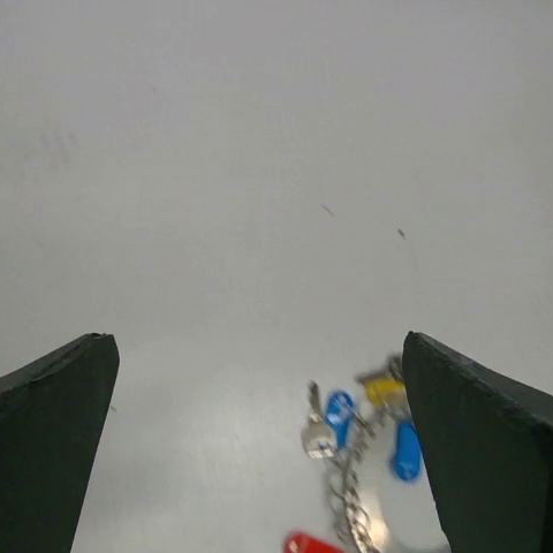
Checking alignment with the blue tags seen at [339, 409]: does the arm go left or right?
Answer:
Hmm, right.
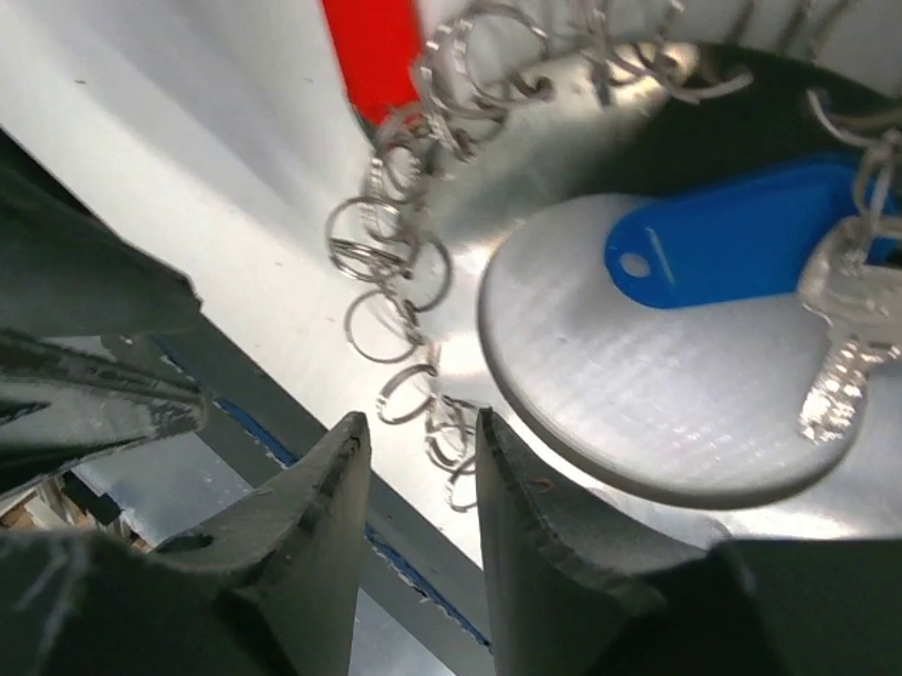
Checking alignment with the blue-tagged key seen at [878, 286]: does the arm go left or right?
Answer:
Hmm, right.
